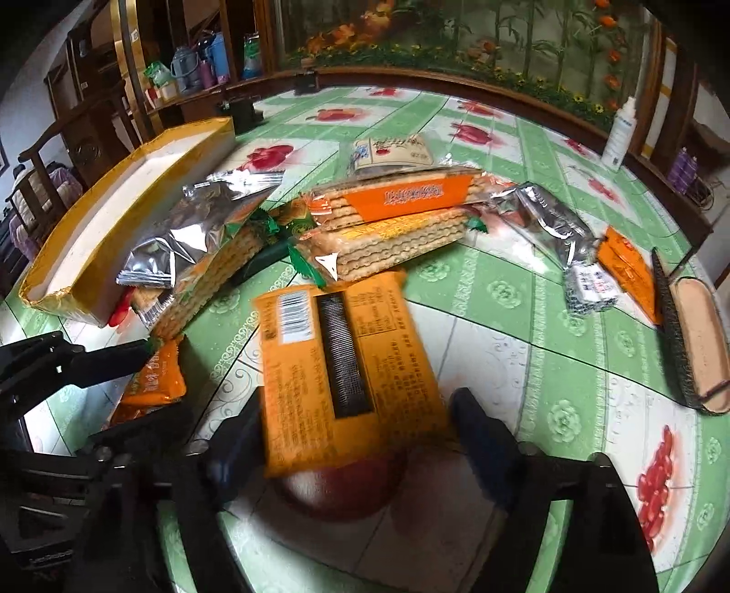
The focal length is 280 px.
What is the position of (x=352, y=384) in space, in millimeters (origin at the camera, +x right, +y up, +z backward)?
(-3, -27, -105)

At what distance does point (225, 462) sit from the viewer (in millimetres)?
66

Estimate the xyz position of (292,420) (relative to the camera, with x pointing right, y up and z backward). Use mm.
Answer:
(-25, -39, -97)

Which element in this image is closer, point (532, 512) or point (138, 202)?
point (532, 512)

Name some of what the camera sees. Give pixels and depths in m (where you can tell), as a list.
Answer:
- open spectacle case [694, 338]
- small orange packet [625, 269]
- flat orange packet [347, 361]: 0.111 m

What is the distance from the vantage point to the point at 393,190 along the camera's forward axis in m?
0.133

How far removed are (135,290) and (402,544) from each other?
20.2cm

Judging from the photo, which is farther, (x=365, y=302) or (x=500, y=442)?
(x=365, y=302)

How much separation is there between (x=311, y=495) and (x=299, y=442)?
30 millimetres

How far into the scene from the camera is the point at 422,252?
0.147 m

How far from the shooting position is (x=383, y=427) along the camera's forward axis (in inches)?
3.78

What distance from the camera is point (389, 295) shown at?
0.428ft

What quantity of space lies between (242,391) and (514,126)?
22.19 inches

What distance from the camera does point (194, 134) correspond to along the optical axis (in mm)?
279

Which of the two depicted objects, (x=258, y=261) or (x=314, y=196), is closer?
(x=314, y=196)

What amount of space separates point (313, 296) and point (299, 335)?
0.022 metres

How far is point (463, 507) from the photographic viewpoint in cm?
9.3

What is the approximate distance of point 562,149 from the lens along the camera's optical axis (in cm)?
32.8
